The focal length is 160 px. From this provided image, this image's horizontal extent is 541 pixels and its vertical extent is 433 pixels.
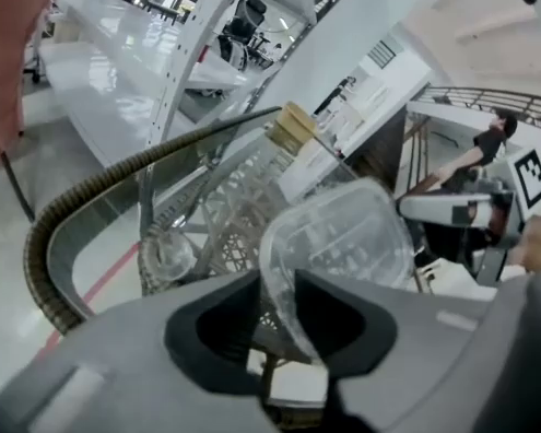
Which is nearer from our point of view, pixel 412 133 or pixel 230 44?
pixel 230 44

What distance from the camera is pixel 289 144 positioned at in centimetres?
34.5

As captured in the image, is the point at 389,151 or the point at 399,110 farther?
the point at 389,151

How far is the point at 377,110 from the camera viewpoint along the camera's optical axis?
2.152m

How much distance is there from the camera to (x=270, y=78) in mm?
532

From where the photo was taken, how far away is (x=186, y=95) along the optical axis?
2.549 ft

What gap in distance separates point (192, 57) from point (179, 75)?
0.043 m

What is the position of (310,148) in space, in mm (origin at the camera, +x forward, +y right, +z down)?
(427, 115, -190)

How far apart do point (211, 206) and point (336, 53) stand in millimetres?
687

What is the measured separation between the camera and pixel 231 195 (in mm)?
179

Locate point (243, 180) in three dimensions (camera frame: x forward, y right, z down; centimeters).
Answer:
(19.9, -3.4, -4.4)

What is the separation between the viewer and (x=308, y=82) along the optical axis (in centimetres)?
49.3

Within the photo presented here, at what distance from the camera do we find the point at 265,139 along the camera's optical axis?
287mm

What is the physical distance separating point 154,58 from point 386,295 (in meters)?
0.573

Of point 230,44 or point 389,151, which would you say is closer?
point 230,44

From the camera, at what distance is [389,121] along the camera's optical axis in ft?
6.451

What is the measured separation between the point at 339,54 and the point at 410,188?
11.497 feet
